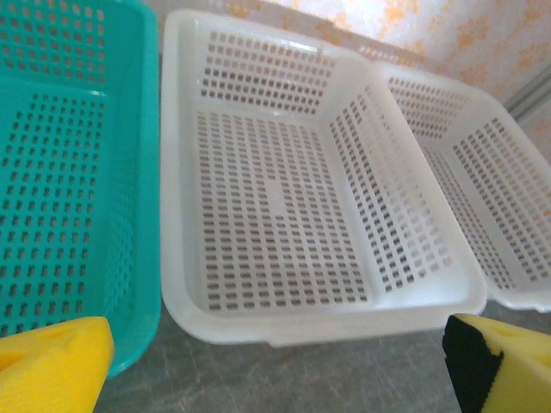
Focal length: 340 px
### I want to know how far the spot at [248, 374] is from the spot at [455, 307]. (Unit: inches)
Straight-line distance, the spot at [248, 374] to the spot at [455, 307]: 6.9 inches.

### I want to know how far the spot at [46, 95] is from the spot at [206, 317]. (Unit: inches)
Straight-line distance, the spot at [46, 95] to the spot at [206, 317]: 12.6 inches.

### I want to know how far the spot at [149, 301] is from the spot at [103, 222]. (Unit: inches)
Straight-line distance, the spot at [149, 301] to the spot at [103, 222]: 5.8 inches.

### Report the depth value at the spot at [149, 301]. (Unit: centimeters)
The spot at [149, 301] sits 18.6 centimeters from the camera.

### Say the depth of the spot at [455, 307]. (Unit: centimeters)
The distance between the lens and the spot at [455, 307] is 26.0 centimeters.

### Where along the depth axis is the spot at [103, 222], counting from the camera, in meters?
The spot at [103, 222] lies at roughly 0.302 meters from the camera.

